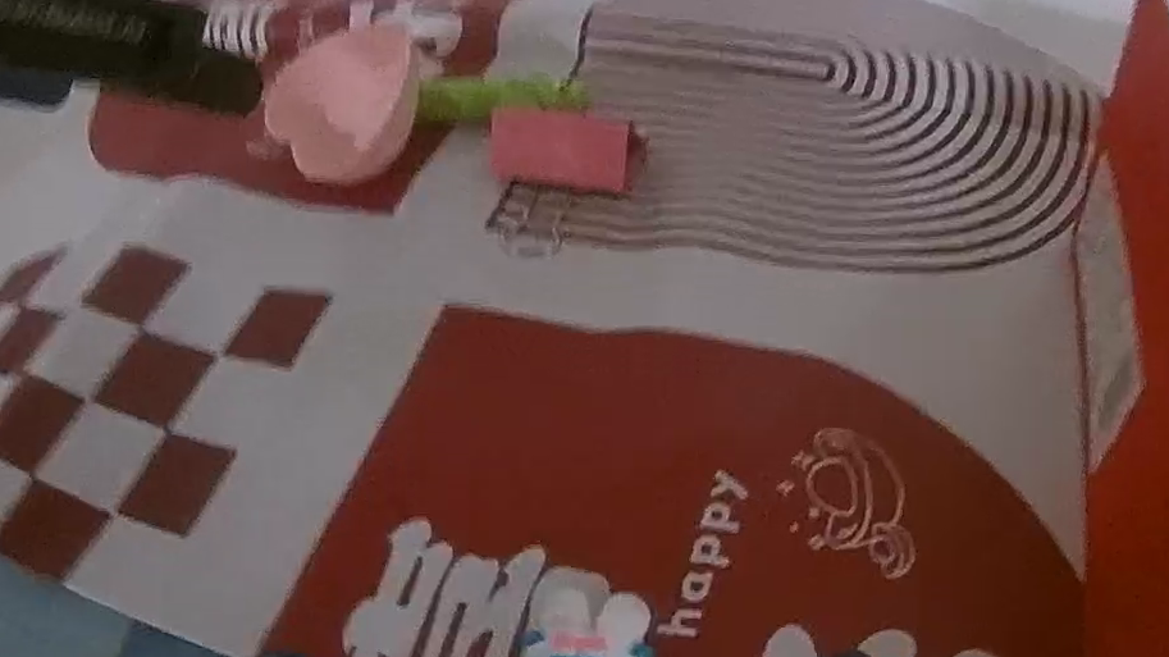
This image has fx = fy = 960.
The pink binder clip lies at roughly 0.325 meters from the camera.
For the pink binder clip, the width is 0.027 meters.
